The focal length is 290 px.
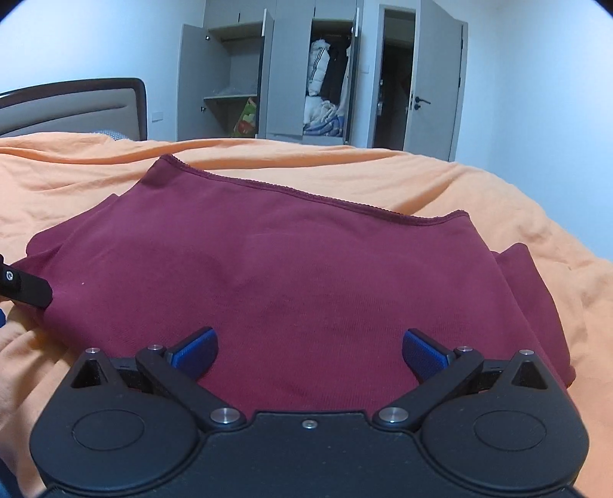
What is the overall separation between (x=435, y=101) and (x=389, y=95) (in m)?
2.005

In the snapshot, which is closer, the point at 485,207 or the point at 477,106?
the point at 485,207

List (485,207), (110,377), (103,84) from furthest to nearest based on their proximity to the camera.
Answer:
1. (103,84)
2. (485,207)
3. (110,377)

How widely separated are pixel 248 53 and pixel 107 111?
7.125ft

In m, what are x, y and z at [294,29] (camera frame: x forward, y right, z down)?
(2.118, -0.176, -2.294)

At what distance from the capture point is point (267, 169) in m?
0.522

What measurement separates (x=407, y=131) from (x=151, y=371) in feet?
7.654

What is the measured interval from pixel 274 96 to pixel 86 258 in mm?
2855

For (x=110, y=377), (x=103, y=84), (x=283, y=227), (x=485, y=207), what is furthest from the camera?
(x=103, y=84)

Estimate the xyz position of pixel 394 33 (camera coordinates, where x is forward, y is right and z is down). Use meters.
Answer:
(2.274, 0.891, -2.492)

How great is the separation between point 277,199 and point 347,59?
9.346 ft

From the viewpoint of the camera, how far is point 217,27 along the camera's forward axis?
219.6 centimetres

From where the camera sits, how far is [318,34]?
2315 millimetres

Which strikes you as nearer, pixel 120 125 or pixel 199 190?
pixel 199 190

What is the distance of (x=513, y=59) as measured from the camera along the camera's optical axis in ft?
5.060

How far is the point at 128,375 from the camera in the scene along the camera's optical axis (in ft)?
0.246

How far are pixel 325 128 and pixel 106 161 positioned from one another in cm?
240.2

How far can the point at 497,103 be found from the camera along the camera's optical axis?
6.594 feet

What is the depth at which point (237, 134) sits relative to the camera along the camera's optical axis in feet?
9.497

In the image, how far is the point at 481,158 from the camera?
2412 millimetres

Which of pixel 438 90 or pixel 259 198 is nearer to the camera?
pixel 259 198

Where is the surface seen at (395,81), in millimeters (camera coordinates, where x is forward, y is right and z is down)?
(3584, 1273, -2753)

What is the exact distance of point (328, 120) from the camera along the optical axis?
255.9cm
